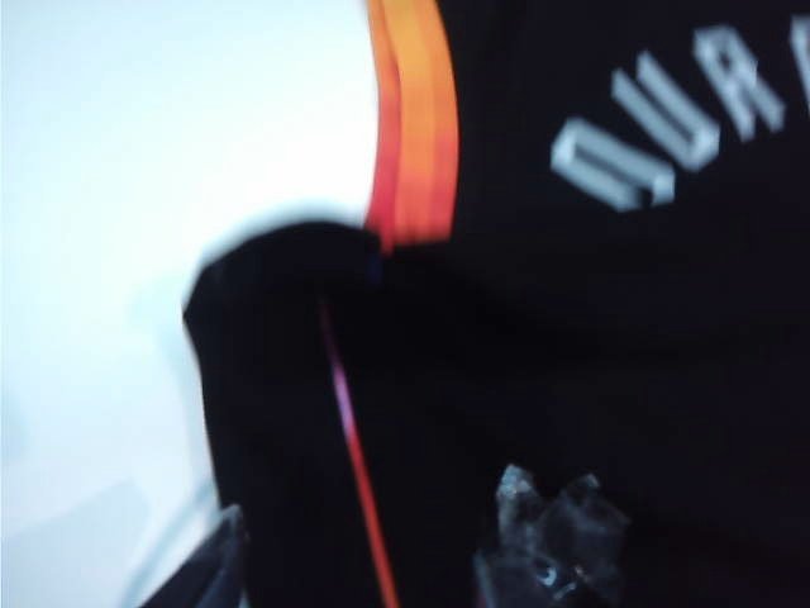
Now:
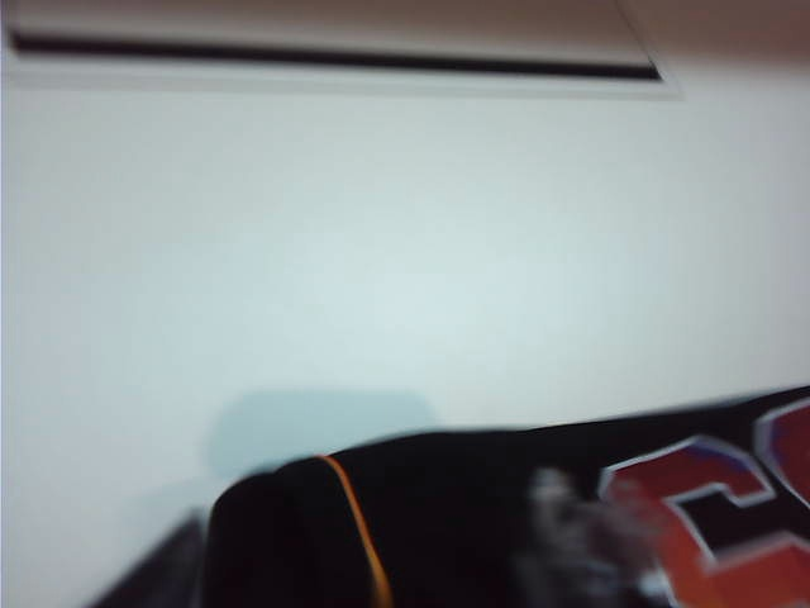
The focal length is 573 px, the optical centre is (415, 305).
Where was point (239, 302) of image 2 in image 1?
out of view
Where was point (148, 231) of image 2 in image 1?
out of view
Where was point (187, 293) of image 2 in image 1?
out of view
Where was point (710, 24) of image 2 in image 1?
out of view
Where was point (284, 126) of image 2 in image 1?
out of view
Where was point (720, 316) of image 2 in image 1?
out of view
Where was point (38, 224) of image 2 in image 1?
out of view
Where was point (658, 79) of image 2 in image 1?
out of view
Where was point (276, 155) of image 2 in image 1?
out of view
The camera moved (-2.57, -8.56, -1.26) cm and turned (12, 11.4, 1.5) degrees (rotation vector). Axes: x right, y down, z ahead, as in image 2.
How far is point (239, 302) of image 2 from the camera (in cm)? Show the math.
Same point in image 1: out of view, so can't triangulate
Depth by eye ≈ 23.2 cm
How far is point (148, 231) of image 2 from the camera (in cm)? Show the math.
Same point in image 1: out of view, so can't triangulate
Depth by eye ≈ 23.5 cm
